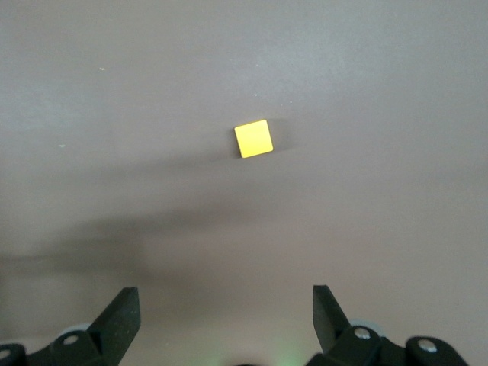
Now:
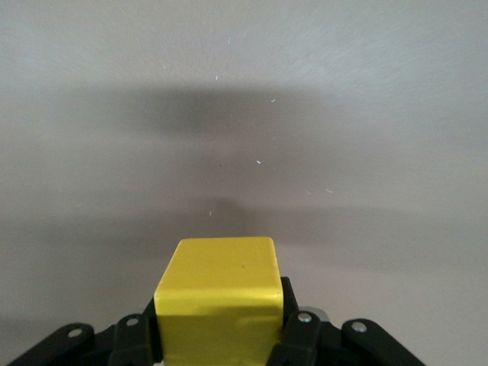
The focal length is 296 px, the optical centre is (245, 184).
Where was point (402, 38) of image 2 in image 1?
[311, 26]
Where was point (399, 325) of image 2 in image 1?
[348, 169]
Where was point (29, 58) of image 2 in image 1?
[141, 66]
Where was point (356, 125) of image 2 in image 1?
[301, 67]
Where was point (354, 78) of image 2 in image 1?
[295, 46]
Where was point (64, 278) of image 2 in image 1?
[164, 187]
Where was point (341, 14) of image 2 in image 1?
[283, 20]
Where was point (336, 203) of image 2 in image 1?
[301, 108]
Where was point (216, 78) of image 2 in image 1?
[233, 58]
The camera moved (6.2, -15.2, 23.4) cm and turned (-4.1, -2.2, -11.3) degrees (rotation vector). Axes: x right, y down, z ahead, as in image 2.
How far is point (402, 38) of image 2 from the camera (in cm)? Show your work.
Same point in image 1: (311, 26)
Lens distortion: small
With the camera's turn undone = (311, 26) rotated by (4.1, 2.2, 11.3) degrees = (359, 14)
Disparity in x = 359 - 402 = -43 px
Pixels from centre = 359 - 245 = 114 px
Depth = (focal length * move right - pixels from centre * move ahead) / disparity = (296 * 6.2 - 114 * 23.4) / (-43) = (1835.2 - 2667.6) / (-43) = -832.4 / (-43) = 19.4 cm
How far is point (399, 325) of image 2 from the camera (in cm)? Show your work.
Same point in image 1: (348, 169)
Lens distortion: small
With the camera's turn undone = (348, 169) rotated by (4.1, 2.2, 11.3) degrees = (364, 169)
Disparity in y = 169 - 325 = -156 px
Pixels from centre = 169 - 184 = -15 px
Depth = (focal length * move down - pixels from centre * move ahead) / disparity = (296 * (-15.2) - (-15) * 23.4) / (-156) = (-4499.2 - (-351)) / (-156) = -4148.2 / (-156) = 26.6 cm
